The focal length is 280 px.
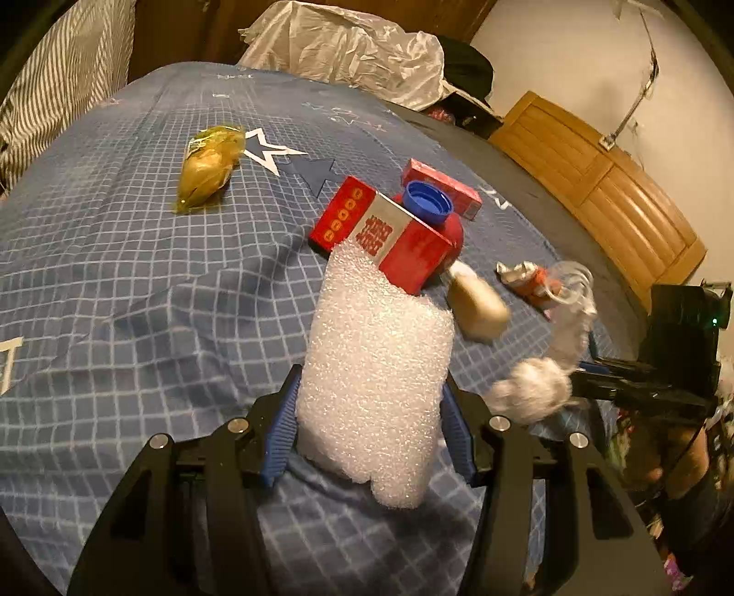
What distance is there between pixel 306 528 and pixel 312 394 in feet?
0.20

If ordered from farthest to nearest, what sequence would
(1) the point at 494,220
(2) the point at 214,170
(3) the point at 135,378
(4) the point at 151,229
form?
1. (1) the point at 494,220
2. (2) the point at 214,170
3. (4) the point at 151,229
4. (3) the point at 135,378

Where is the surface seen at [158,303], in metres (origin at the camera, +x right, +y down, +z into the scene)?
(-0.108, -0.001, 0.116)

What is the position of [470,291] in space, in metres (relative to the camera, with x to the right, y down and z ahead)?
(0.077, -0.010, 0.206)

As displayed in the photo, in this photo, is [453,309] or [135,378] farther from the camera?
[453,309]

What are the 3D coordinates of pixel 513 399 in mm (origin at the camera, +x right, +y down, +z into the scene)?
(81, 53, 138)

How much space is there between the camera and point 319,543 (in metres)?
0.09

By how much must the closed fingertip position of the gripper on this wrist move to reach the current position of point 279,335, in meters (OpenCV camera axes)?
(-0.047, -0.019, 0.013)

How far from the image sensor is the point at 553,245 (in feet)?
1.91

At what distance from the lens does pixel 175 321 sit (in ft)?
0.38

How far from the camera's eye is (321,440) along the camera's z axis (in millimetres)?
94

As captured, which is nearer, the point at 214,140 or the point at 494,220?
the point at 214,140

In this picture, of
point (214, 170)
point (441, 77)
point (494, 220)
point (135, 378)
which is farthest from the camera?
point (441, 77)

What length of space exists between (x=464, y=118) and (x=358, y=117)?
117.6cm

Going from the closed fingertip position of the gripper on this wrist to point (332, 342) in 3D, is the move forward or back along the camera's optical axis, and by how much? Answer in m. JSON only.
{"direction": "back", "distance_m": 0.022}

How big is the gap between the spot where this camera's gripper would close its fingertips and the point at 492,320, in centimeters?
11.4

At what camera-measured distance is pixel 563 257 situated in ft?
1.85

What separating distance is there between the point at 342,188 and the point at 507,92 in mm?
2031

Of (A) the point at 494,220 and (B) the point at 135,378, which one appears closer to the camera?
(B) the point at 135,378

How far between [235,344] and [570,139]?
1799 millimetres

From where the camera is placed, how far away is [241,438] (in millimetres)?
68

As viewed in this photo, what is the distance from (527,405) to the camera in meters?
0.13

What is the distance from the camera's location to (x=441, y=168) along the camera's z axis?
539mm

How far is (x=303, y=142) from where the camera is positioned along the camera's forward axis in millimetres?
340

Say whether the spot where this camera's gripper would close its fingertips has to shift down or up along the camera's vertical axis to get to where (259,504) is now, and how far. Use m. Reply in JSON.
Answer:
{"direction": "down", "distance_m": 0.047}

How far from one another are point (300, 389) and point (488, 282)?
24.0 centimetres

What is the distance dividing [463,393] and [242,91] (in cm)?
66.6
